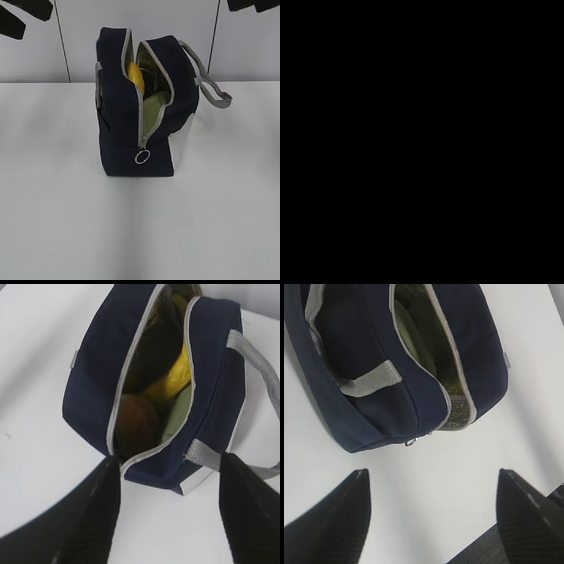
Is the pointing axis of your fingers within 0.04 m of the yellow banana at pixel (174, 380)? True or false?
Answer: False.
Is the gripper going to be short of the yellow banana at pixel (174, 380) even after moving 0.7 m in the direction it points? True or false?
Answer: False.
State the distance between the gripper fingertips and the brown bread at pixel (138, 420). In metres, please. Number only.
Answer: 0.289
